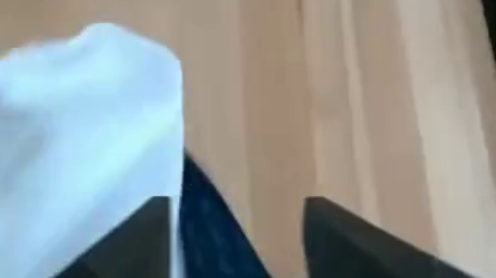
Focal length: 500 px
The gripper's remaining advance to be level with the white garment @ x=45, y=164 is 7.5 cm.
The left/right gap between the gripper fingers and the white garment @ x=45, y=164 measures 6.4 cm left.
